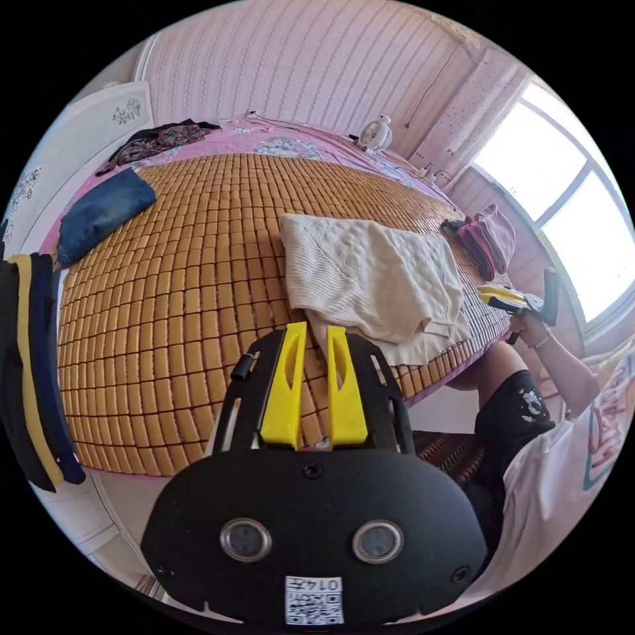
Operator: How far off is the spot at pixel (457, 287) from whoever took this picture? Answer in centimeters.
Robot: 48.3
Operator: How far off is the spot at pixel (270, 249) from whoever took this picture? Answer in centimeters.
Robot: 34.9
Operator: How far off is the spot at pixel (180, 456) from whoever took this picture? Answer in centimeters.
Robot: 17.2
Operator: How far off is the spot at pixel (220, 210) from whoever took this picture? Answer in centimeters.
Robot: 36.9
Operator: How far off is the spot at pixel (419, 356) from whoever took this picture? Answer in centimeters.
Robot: 33.8
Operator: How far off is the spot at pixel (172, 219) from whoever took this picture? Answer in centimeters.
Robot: 32.0
